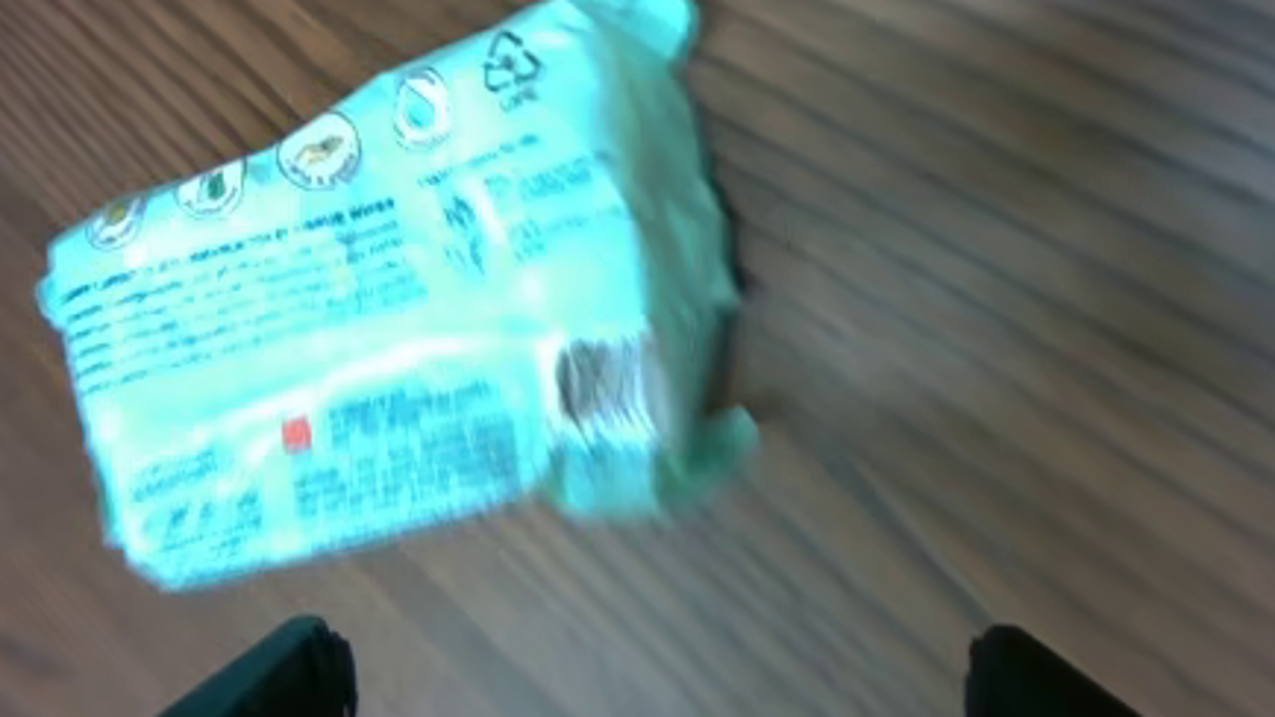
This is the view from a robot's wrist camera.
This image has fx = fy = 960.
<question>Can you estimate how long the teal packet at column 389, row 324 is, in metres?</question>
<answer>About 0.111 m.</answer>
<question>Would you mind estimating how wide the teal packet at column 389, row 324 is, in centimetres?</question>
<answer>About 6.6 cm.</answer>
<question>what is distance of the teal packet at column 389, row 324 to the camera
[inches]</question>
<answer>About 5.7 in.</answer>
